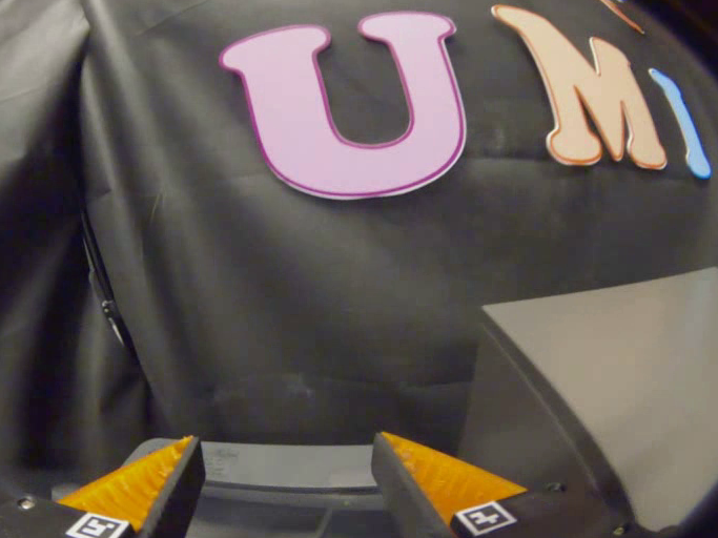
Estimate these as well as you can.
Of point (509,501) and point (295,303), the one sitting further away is point (295,303).
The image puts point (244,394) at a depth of 0.405 meters.
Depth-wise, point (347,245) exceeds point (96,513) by 0.334 meters.
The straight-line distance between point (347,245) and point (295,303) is 0.098 meters.
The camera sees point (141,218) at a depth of 0.366 meters.
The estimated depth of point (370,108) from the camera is 0.359 meters.
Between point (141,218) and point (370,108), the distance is 0.317 meters.
